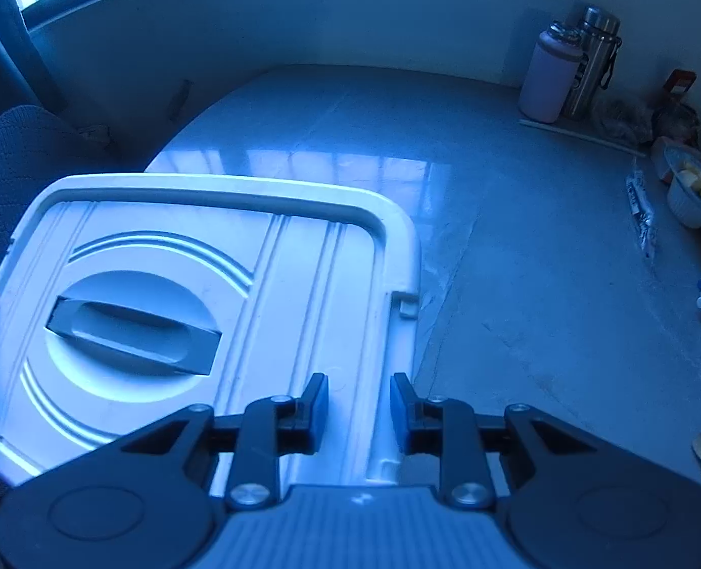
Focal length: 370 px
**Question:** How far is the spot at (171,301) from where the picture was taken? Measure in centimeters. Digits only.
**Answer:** 19.0

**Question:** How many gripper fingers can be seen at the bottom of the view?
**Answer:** There are two gripper fingers.

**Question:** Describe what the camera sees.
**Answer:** A dark two-fingered gripper points toward a large pale plastic lid with a handle, with a smooth tabletop beyond it. Drink containers and some small items sit near the far right edge of the table. A wall is behind the table, and part of a window shows in the upper left corner.

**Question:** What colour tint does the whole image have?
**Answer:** A strong blue tint.

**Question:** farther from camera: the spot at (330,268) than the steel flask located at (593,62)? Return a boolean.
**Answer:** False

